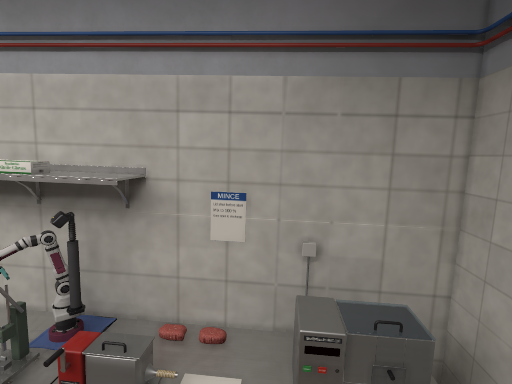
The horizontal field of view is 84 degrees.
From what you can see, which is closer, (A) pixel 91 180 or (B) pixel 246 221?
(A) pixel 91 180

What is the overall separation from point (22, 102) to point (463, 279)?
2.713 meters

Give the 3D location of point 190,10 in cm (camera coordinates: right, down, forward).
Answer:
(-35.9, -99.4, 155.7)

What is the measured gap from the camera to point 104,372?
1.224m

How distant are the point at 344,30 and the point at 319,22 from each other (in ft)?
0.466

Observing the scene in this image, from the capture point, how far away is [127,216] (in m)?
1.738

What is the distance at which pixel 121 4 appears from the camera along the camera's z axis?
158.6 cm

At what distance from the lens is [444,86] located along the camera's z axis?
1485 mm

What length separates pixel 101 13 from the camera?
1603 mm

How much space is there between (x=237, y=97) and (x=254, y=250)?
88.7 centimetres

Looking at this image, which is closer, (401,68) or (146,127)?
(401,68)

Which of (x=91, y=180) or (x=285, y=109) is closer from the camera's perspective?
(x=91, y=180)

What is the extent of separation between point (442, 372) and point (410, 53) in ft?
5.961

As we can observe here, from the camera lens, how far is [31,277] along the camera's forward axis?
1.853 m

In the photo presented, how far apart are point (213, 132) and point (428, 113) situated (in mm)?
1167

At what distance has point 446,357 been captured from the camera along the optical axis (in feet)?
5.378

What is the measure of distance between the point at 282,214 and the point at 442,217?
0.879 m

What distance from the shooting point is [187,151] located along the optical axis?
65.09 inches

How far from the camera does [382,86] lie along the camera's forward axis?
59.55 inches

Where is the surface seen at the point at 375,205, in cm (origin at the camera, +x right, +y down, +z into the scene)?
(67.0, 7.6, 159.4)

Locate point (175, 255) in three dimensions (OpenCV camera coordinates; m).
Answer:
(-0.493, 0.389, 1.742)
